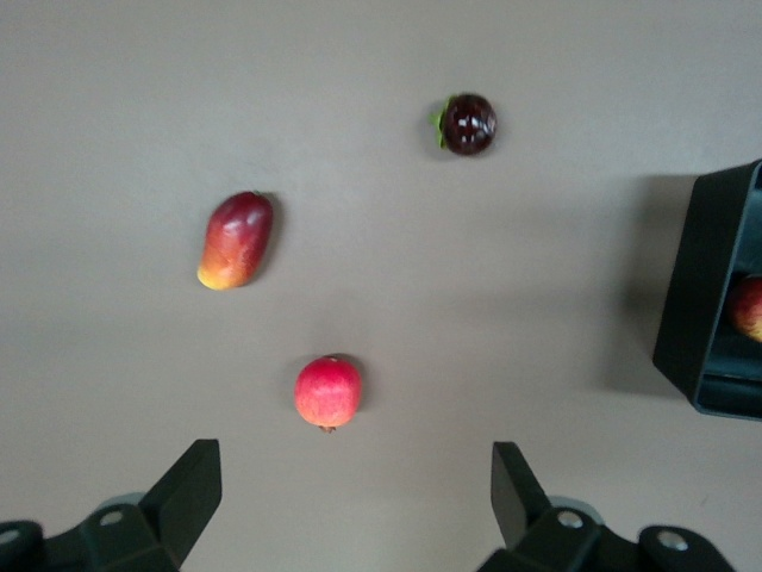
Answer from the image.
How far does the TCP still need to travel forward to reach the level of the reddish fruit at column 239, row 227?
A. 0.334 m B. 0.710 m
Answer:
A.
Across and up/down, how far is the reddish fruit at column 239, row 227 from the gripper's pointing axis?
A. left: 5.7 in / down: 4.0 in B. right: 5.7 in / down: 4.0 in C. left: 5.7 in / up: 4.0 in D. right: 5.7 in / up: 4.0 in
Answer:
C.
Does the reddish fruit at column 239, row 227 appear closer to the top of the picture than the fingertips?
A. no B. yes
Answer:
B.
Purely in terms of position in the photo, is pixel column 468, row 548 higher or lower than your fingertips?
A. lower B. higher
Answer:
A.
